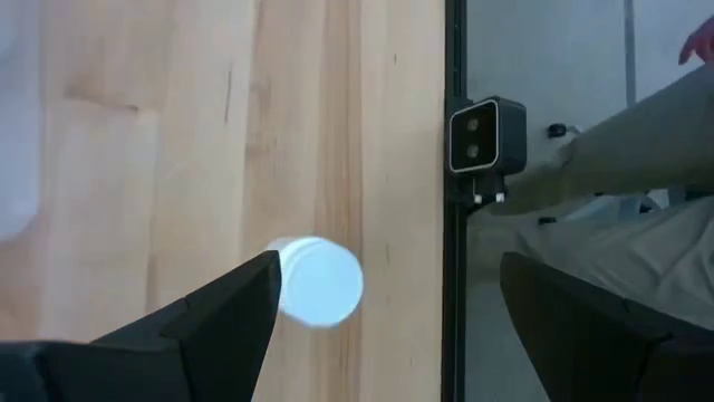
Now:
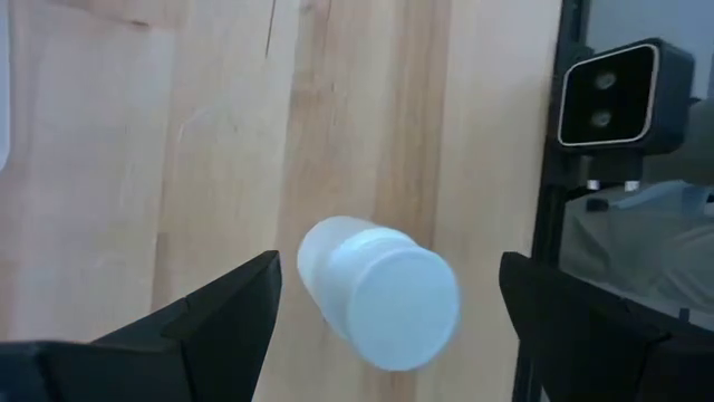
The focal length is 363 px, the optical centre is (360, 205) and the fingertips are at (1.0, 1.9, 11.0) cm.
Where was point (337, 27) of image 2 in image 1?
[276, 99]
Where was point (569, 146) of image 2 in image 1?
[456, 172]
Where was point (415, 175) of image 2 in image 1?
[344, 201]
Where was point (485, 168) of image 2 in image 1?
[399, 192]
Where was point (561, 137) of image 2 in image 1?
[451, 165]
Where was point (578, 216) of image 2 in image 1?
[477, 225]
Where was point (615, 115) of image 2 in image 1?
[480, 149]
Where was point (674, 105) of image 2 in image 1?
[514, 140]
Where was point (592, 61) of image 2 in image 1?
[464, 112]
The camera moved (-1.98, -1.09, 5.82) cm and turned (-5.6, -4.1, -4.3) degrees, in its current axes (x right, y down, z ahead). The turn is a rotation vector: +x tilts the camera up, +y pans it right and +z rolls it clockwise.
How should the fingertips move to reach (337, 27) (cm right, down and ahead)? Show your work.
Match in image 1: (276, 99)
Lens distortion: small
Without the rotation = (276, 99) rotated by (5.6, 4.1, 4.3) degrees = (310, 56)
Parallax in y = 56 − 27 = 29 px
Pixels from centre = 56 − 205 = -149 px
Depth = (focal length × move down − pixels from centre × move ahead) / parallax = (363 × (-1.09) − (-149) × 5.82) / 29 = (-395.67 − (-867.18)) / 29 = 471.51 / 29 = 16.3 cm
Right of the camera = (x − centre x) × depth / focal length = (337 − 360) × 16.3 / 363 = -1.0 cm
Down from the camera = (y − centre y) × depth / focal length = (27 − 205) × 16.3 / 363 = -8.0 cm
Offset = (right, down, depth) − fingertips = (-1.0, -8.0, 16.3) − (1.0, 1.9, 11.0) = (-2.0, -9.9, 5.3) cm
Is that point where the fingertips would close? no
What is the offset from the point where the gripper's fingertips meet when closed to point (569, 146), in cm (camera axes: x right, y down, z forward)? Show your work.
Match in image 1: (456, 172)
Lens distortion: small
Without the rotation = (456, 172) rotated by (5.6, 4.1, 4.3) degrees = (489, 143)
Parallax in x = 489 − 569 = -80 px
Pixels from centre = 489 − 360 = 129 px
Depth = (focal length × move right − pixels from centre × move ahead) / parallax = (363 × (-1.98) − 129 × 5.82) / (-80) = (-718.74 − 750.78) / (-80) = -1469.52 / (-80) = 18.4 cm
Right of the camera = (x − centre x) × depth / focal length = (569 − 360) × 18.4 / 363 = 10.6 cm
Down from the camera = (y − centre y) × depth / focal length = (146 − 205) × 18.4 / 363 = -3.0 cm
Offset = (right, down, depth) − fingertips = (10.6, -3.0, 18.4) − (1.0, 1.9, 11.0) = (9.6, -4.9, 7.4) cm
Is that point where the fingertips would close? no
